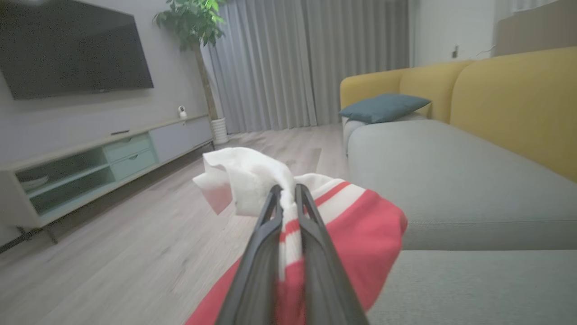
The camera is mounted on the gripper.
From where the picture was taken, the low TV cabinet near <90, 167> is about 1.59 meters away.
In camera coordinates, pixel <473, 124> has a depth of 1.08 meters.
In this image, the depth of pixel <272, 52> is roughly 3.45 meters.
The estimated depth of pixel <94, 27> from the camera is 1.79 meters.
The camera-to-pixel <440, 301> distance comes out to 0.28 meters.
